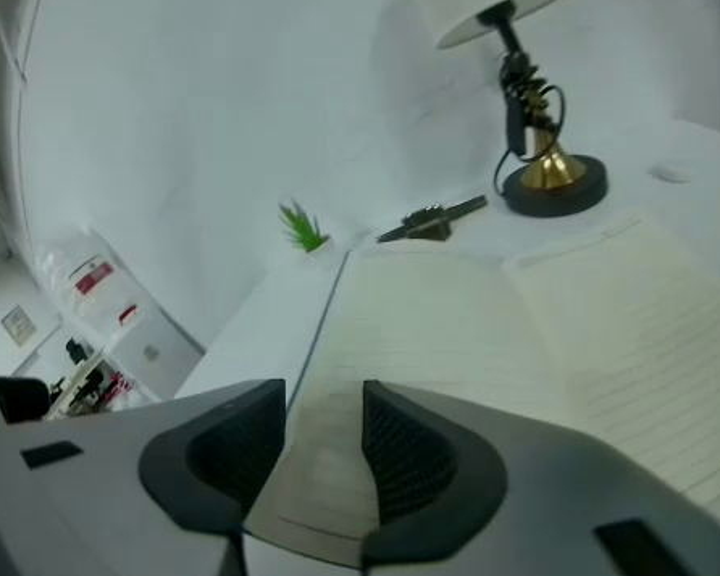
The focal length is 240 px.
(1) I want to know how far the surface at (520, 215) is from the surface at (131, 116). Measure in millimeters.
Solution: approx. 834mm
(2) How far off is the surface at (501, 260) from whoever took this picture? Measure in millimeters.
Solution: approx. 234mm
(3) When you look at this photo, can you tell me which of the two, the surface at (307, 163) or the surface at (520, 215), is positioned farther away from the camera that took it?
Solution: the surface at (307, 163)
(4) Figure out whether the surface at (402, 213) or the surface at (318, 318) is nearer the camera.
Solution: the surface at (318, 318)
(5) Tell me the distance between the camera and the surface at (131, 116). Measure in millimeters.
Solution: approx. 359mm
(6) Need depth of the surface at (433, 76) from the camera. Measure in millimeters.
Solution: approx. 276mm
